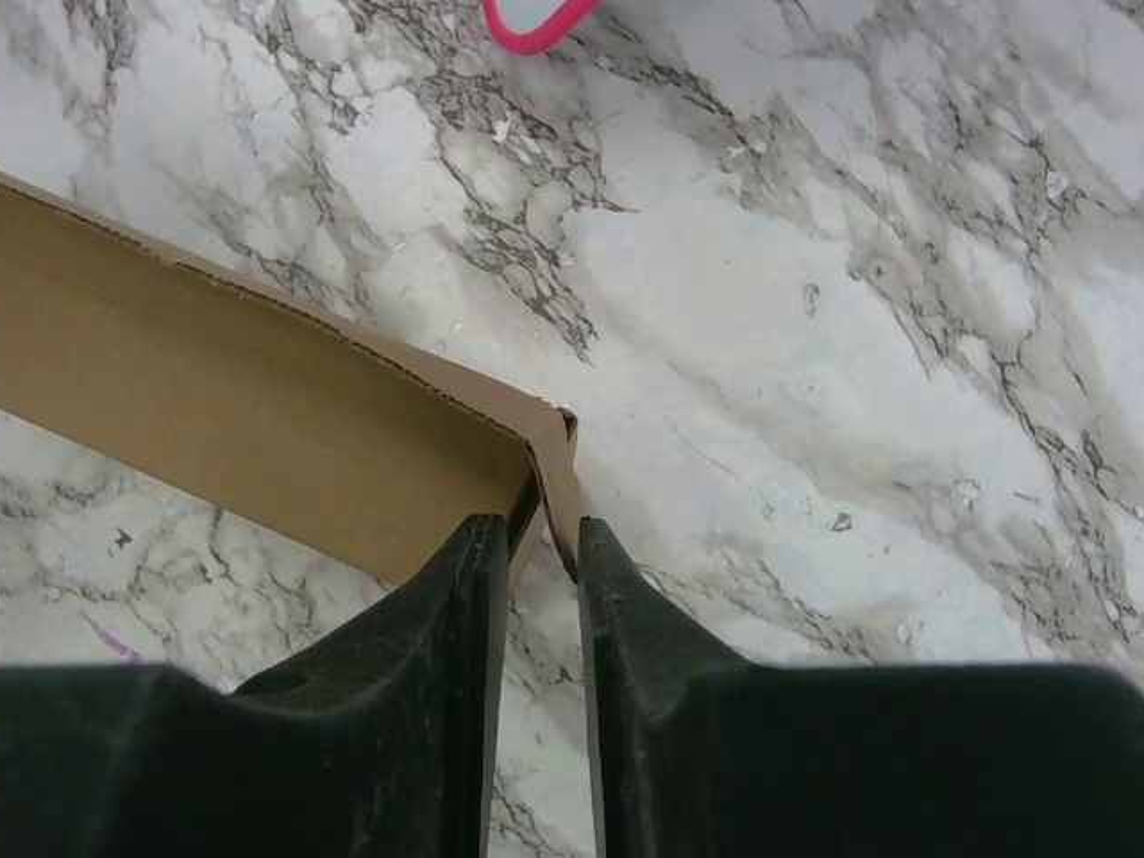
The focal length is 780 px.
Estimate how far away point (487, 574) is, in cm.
11.4
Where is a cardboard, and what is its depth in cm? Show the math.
Position in the image: (354, 442)
Edge pixels: (133, 466), (217, 266)
Span in pixels = √((217 − 133)² + (466 − 266)²) = 217 px
True span ≈ 4.8 cm
Depth = focal length × true span / span in pixels = 780 × 4.8 / 217 = 17.3 cm
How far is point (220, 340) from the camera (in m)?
0.172
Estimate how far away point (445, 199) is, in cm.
28.0
